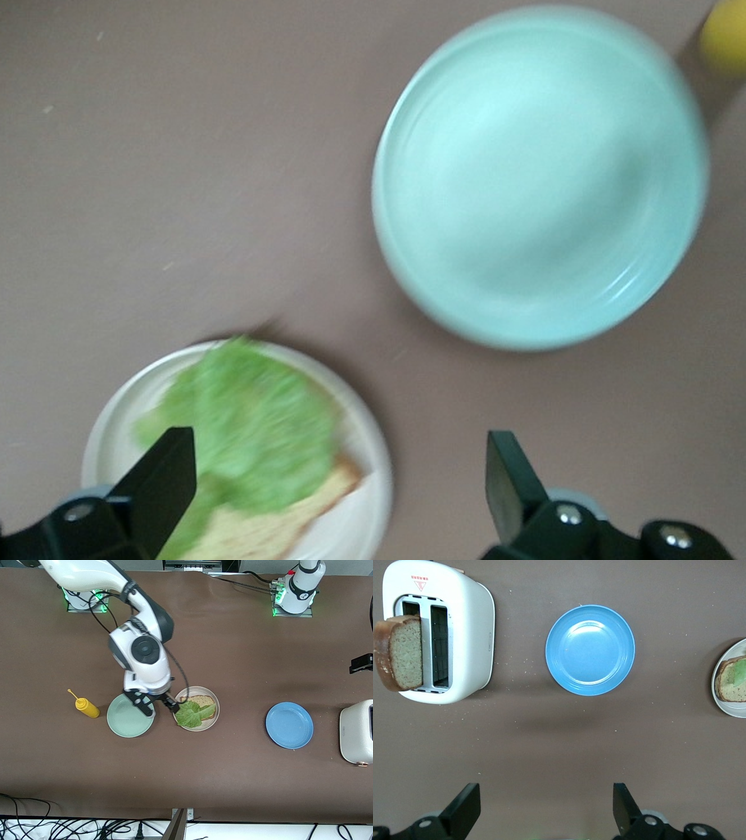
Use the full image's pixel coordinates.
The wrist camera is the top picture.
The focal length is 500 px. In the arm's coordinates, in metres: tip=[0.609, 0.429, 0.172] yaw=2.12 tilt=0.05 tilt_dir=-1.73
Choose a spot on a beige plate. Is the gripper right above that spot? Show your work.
Beige plate: at (365, 491)
Spot straight below the gripper: (370, 326)
Offset right in the image ≈ -0.005 m
Offset up in the image ≈ -0.110 m
Image right, in the arm's axes = (cos(yaw), sin(yaw)) = (cos(2.12), sin(2.12)) = (-0.522, 0.853)
Image up, in the arm's axes = (-sin(yaw), cos(yaw)) = (-0.853, -0.522)
Move = offset right · image right + offset up · image up = -0.005 · (-0.522, 0.853) + (-0.110) · (-0.853, -0.522) = (0.096, 0.053) m
Target = tip + move = (0.609, 0.429) + (0.096, 0.053) = (0.705, 0.482) m
Distance to move = √(0.096² + 0.053²) = 0.110 m
Lined up (within 0.02 m)? 0.110 ≥ 0.02, so no
